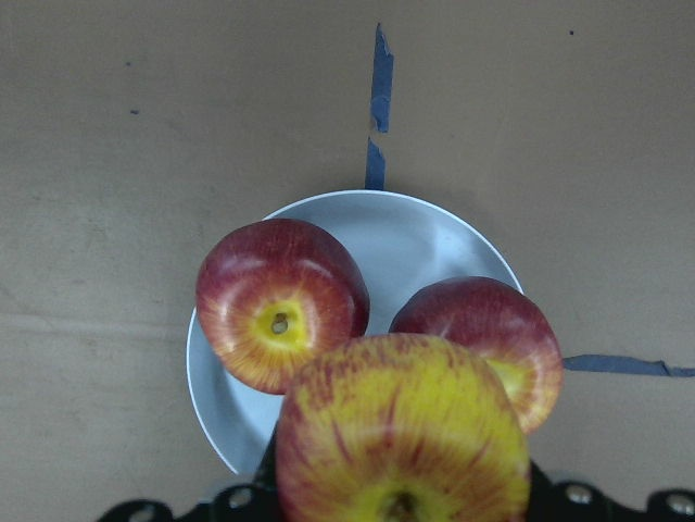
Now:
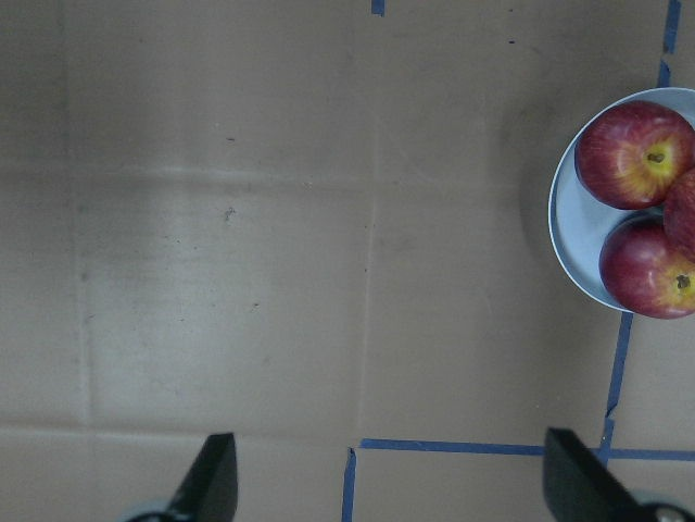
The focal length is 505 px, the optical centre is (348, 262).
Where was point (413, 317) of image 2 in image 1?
[35, 502]
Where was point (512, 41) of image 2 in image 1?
[134, 111]
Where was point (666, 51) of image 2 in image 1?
[376, 128]
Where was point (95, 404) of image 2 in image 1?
out of view
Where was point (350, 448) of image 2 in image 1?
out of view
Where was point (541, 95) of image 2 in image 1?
[187, 191]
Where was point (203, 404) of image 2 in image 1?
out of view
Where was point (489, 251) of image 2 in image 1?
[134, 415]
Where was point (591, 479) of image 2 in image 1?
on the gripper
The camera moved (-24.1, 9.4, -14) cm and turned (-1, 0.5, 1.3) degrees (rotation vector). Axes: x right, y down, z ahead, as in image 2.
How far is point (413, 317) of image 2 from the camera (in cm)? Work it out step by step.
Match in image 1: (35, 502)
Lens distortion: small
With the camera's turn undone = (35, 502) rotated by (1, -0.5, -1.3) degrees = (37, 500)
Disparity in x = 37 - 413 = -376 px
Pixels from centre = 37 - 348 = -311 px
Depth = (focal length * move right - pixels from centre * move ahead) / disparity = (505 * (-24.1) - (-311) * (-14)) / (-376) = (-12170.5 - 4354) / (-376) = -16524.5 / (-376) = 43.9 cm
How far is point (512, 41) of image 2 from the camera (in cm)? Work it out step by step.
Match in image 1: (134, 111)
Lens distortion: small
With the camera's turn undone = (134, 111) rotated by (1, -0.5, -1.3) degrees = (124, 106)
Disparity in x = 124 - 512 = -388 px
Pixels from centre = 124 - 348 = -224 px
Depth = (focal length * move right - pixels from centre * move ahead) / disparity = (505 * (-24.1) - (-224) * (-14)) / (-388) = (-12170.5 - 3136) / (-388) = -15306.5 / (-388) = 39.4 cm
